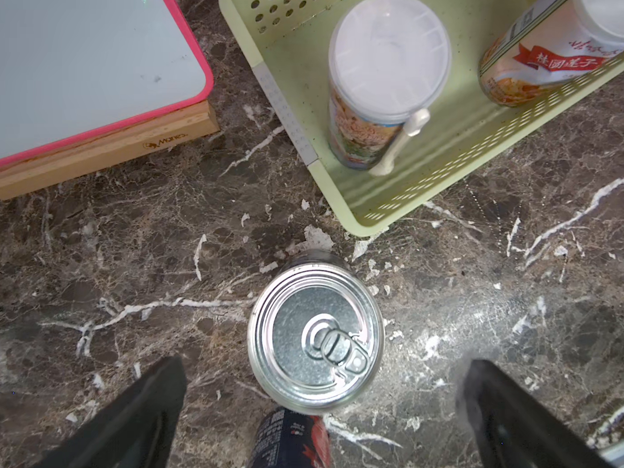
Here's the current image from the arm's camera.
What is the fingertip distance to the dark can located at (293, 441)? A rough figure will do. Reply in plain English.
Distance is 19 cm.

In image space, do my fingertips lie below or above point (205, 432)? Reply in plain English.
The fingertips appear above point (205, 432) in the image.

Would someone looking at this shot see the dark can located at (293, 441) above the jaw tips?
No.

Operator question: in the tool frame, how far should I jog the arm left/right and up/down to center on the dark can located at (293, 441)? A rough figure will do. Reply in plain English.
Move the gripper 2 cm left and 18 cm down.

